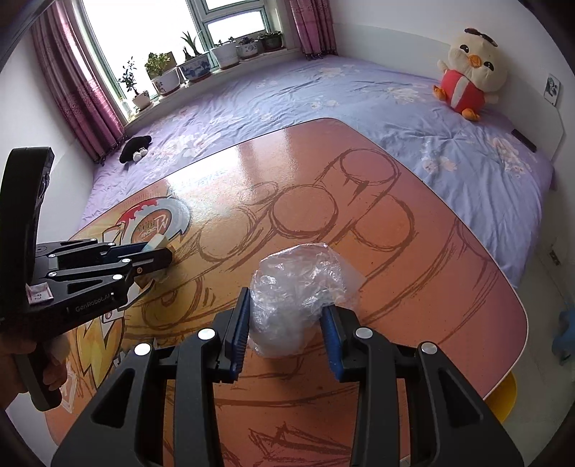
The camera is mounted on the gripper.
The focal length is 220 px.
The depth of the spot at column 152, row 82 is 108.6 cm.
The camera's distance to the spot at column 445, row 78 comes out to 63.1 cm.
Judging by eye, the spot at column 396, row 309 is 12.6 cm from the camera.
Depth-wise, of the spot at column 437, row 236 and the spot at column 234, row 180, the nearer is the spot at column 437, row 236.
